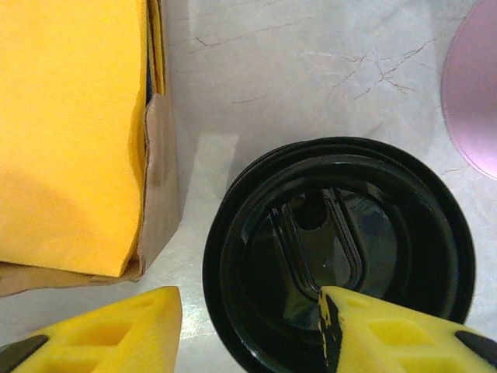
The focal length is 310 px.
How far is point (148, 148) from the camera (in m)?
0.10
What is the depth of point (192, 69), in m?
0.14
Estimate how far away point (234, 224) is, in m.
0.10
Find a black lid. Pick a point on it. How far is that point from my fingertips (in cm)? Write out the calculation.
Where the fingertips would meet: pixel (249, 302), depth ~ 9.3 cm
Black lid: pixel (349, 213), depth ~ 11.4 cm
Ahead = object depth - fingertip depth = 11.4 - 9.3 = 2.1 cm
Right of the fingertips ~ 3.8 cm
Down from the fingertips ~ -2.5 cm
Straight-line distance = sqrt(ahead**2 + right**2 + down**2) = sqrt(2.1**2 + 3.8**2 + (-2.5)**2) = 5.0 cm
